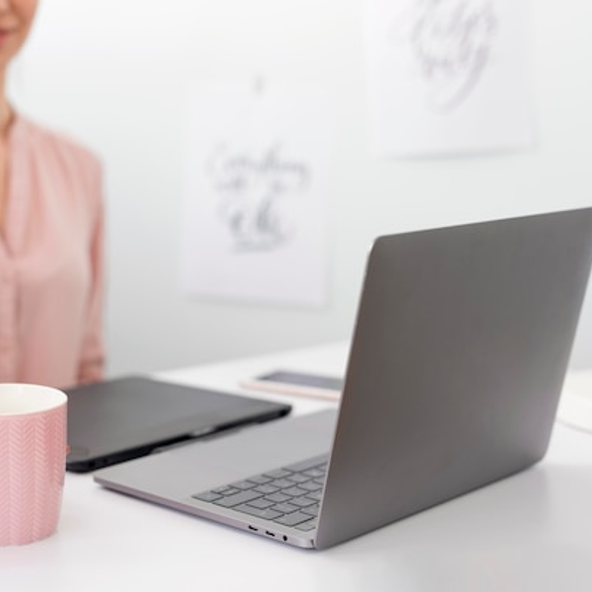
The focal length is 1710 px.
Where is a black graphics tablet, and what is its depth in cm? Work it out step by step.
Pixel: (150, 418)
Edge pixels: (68, 427), (287, 406)
Apparent span = sqrt((287 - 68)**2 + (427 - 406)**2) = 220 px
Actual span ~ 19.9 cm
Distance = focal length * actual span / apparent span = 1710 * 19.9 / 220 = 154.7 cm
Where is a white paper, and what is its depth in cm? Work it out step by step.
Pixel: (257, 195)
Edge pixels: (251, 87), (260, 301)
Apparent span = sqrt((260 - 251)**2 + (301 - 87)**2) = 214 px
Actual span ~ 27.5 cm
Distance = focal length * actual span / apparent span = 1710 * 27.5 / 214 = 219.7 cm
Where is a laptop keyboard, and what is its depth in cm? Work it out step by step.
Pixel: (276, 496)
Edge pixels: (195, 498), (321, 494)
Apparent span = sqrt((321 - 195)**2 + (498 - 494)**2) = 126 px
Actual span ~ 9.5 cm
Distance = focal length * actual span / apparent span = 1710 * 9.5 / 126 = 128.9 cm
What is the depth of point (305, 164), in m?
2.130
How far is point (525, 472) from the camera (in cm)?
140.3
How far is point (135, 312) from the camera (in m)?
2.385
